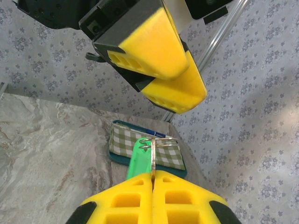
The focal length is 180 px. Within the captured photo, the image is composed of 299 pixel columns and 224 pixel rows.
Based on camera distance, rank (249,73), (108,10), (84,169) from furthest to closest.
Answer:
1. (249,73)
2. (84,169)
3. (108,10)

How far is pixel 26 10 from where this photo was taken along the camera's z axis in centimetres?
21.4

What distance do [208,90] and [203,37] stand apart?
0.767ft

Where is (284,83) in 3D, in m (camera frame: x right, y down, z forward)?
(0.424, -0.090, 0.571)

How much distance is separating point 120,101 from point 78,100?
0.187 metres

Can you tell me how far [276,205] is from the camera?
530mm

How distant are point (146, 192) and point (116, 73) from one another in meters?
0.742

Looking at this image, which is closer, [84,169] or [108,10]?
[108,10]

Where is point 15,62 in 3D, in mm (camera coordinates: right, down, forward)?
(-462, -171, 623)

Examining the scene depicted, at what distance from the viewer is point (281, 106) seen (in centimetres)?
56.7

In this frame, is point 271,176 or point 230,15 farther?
point 230,15

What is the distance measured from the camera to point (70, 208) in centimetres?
41.8

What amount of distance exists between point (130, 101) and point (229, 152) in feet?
1.604

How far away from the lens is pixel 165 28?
10.3 cm

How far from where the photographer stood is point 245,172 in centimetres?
62.4

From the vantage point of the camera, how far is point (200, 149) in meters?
0.805

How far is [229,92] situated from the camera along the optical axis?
733 mm
